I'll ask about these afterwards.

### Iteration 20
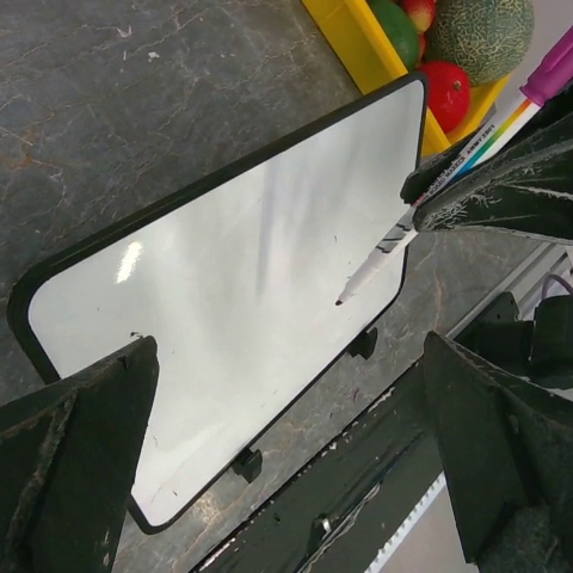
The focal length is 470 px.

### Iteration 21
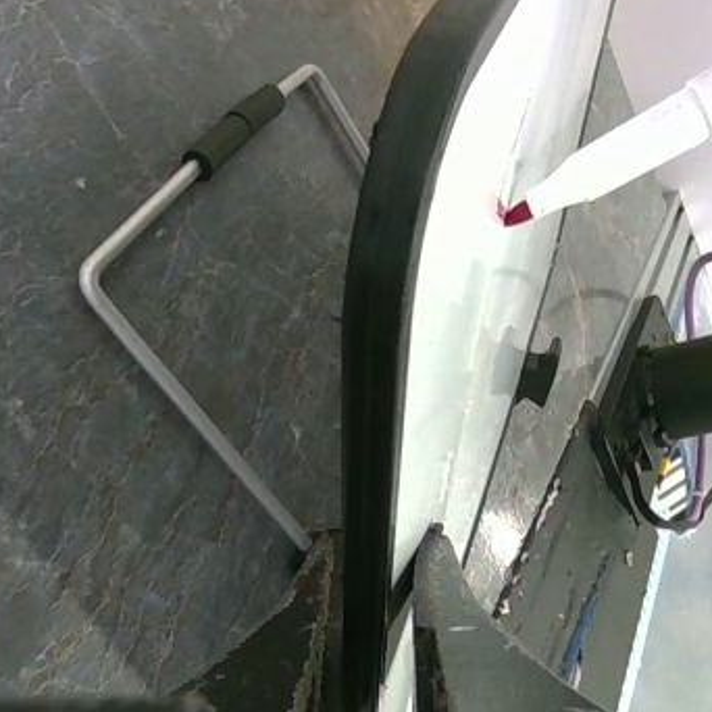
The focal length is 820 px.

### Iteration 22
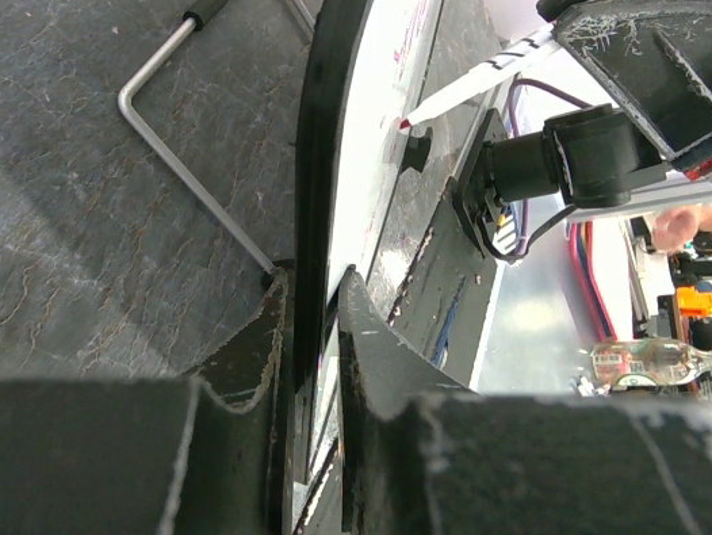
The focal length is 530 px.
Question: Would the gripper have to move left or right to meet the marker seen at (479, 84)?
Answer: right

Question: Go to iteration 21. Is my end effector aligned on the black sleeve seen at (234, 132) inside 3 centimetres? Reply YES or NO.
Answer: NO

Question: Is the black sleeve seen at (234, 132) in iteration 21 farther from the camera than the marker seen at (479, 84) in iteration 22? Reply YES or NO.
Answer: YES

